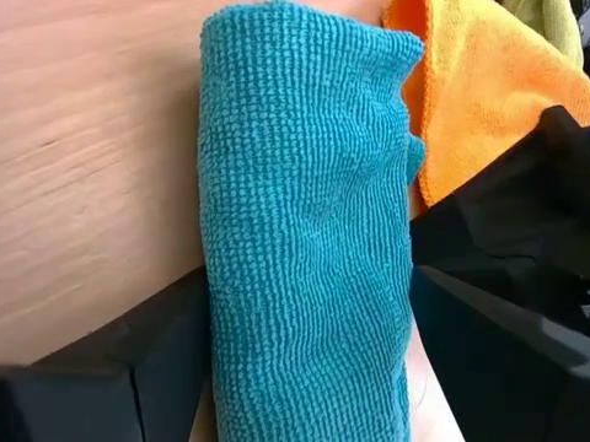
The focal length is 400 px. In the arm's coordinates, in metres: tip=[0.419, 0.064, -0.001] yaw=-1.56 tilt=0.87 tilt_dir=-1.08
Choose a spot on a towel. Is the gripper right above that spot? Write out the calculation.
Towel: at (306, 209)
Where the gripper would land: (310, 289)
Offset right in the picture ≈ -0.013 m
Offset up in the picture ≈ 0.022 m
Picture right, in the arm's axes = (cos(yaw), sin(yaw)) = (cos(-1.56), sin(-1.56)) = (0.011, -1.000)
Picture up, in the arm's axes = (-sin(yaw), cos(yaw)) = (1.000, 0.011)
Move = offset right · picture right + offset up · picture up = -0.013 · (0.011, -1.000) + 0.022 · (1.000, 0.011) = (0.022, 0.013) m
Target = tip + move = (0.419, 0.064) + (0.022, 0.013) = (0.441, 0.077) m
Distance to move = √(0.022² + 0.013²) = 0.026 m
Lined up (within 0.02 m)? 0.026 ≥ 0.02, so no
